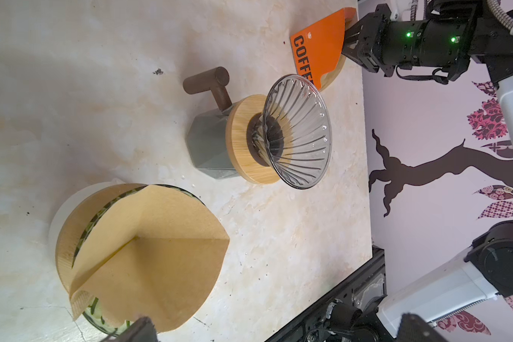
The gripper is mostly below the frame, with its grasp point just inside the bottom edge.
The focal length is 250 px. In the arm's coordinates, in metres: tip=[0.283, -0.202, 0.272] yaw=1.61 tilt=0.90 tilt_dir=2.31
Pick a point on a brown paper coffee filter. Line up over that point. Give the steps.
Brown paper coffee filter: pixel (160, 258)
Spot straight below the gripper: (138, 265)
Gap right in the picture ≈ 0.017 m
Gap up in the picture ≈ 0.002 m
Picture right, in the arm's axes = (cos(yaw), sin(yaw)) = (cos(1.61), sin(1.61)) = (-0.039, 0.999)
Picture up, in the arm's axes = (-sin(yaw), cos(yaw)) = (-0.999, -0.039)
Move = gap right × picture right + gap up × picture up = 0.017 × (-0.039, 0.999) + 0.002 × (-0.999, -0.039) = (-0.003, 0.017) m
New position = tip + move = (0.283, -0.202) + (-0.003, 0.017) = (0.280, -0.185) m
Length of the move = √((-0.003)² + 0.017²) = 0.017 m
Lined up before moving (within 0.02 m)? 0.017 < 0.02, so yes
